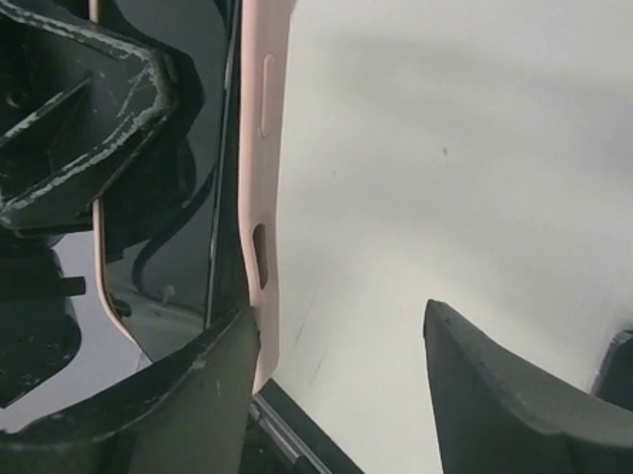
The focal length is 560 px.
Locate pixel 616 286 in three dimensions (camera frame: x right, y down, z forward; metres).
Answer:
(0.186, 0.031, 0.335)

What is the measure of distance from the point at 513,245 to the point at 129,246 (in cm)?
29.5

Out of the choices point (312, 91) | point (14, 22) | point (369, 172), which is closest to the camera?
point (14, 22)

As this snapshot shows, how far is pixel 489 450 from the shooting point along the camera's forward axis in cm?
8.2

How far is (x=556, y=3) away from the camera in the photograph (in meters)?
0.40

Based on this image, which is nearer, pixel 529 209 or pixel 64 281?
pixel 64 281

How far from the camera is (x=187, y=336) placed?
0.16 m

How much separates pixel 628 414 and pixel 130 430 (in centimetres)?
6.6

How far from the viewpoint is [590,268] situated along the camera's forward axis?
34.8 centimetres

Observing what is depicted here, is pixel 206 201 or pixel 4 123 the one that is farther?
pixel 4 123

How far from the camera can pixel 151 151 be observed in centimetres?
15.2

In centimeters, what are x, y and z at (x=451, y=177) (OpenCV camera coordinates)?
(10.9, -4.8, 44.4)

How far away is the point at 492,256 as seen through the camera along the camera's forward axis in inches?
15.90

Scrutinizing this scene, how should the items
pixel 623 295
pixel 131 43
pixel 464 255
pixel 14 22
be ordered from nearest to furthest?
pixel 131 43, pixel 14 22, pixel 623 295, pixel 464 255

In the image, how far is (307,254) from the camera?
563 mm

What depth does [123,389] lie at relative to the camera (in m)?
0.09

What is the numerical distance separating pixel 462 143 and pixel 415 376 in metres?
0.19

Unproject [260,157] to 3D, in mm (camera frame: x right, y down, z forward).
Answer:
(-12, -18, 124)

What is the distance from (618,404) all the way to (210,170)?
0.29m

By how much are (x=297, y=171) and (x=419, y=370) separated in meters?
0.26

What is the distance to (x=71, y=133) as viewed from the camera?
169mm

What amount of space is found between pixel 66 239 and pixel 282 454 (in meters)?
0.37

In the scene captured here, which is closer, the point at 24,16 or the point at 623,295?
the point at 24,16
